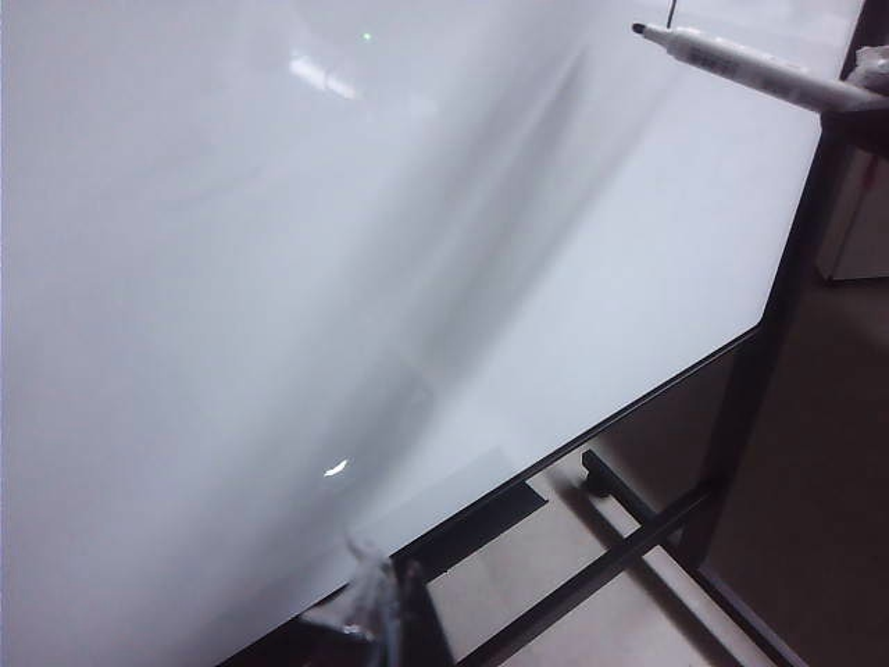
What advance is still needed to bring the fingertips level with the white pen, in centimetres?
25.5 cm.
Give me the side offset to the whiteboard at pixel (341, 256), measured from the fingertips. Give it in centimetres.
Left: 5.4 cm.
Sideways distance, fingertips to the white pen, in centimetres?
Right: 12.9 cm.
how far is the whiteboard in front of gripper along the direction its pointing
Give it in centimetres.
24.6 cm.
Up or down, and how much, to bring the fingers in line with the white pen in the wrist camera picture, in centimetres?
Up: 5.0 cm.
